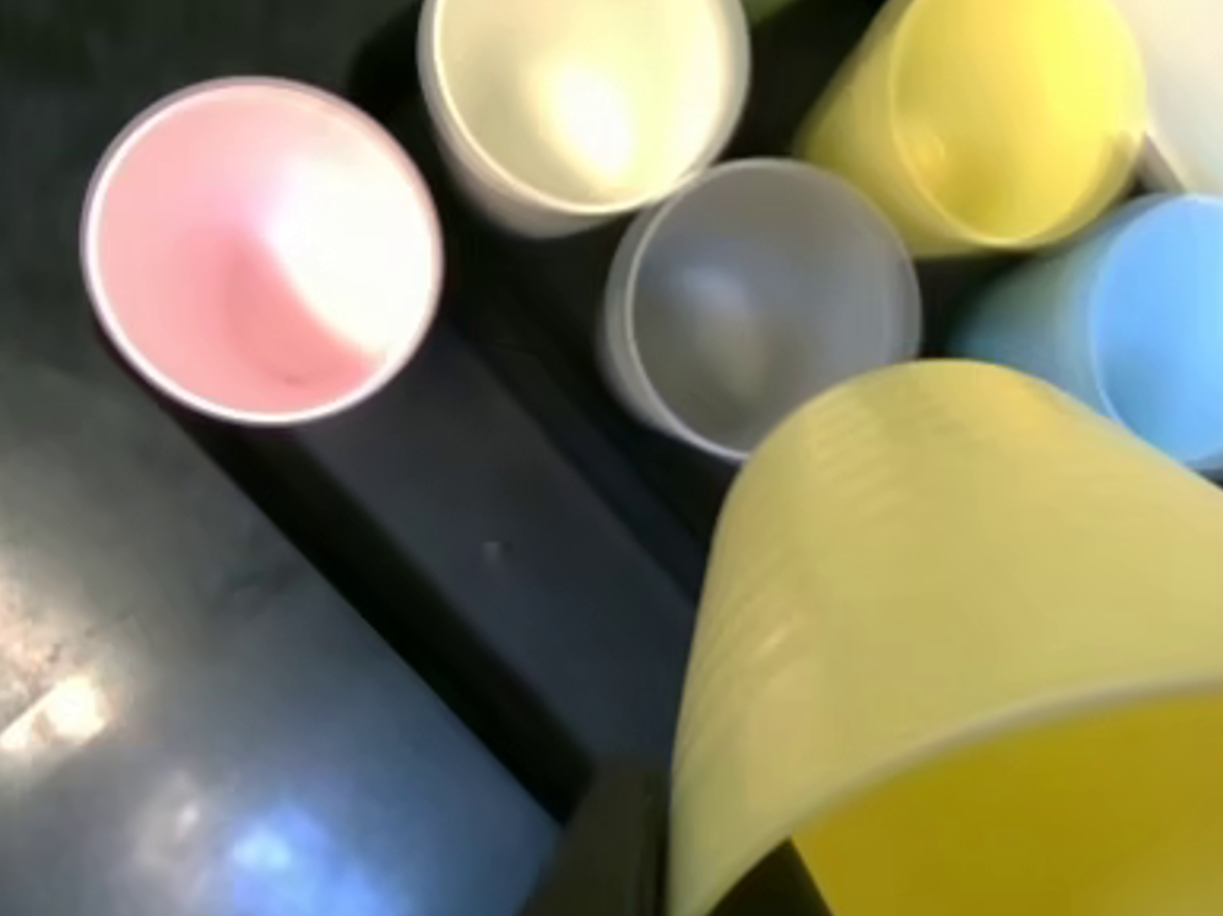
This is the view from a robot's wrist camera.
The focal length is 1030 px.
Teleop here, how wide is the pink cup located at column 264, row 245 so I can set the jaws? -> 73 millimetres
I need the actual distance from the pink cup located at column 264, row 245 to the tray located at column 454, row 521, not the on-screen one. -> 102 millimetres
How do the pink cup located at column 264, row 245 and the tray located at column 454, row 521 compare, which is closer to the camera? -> The pink cup
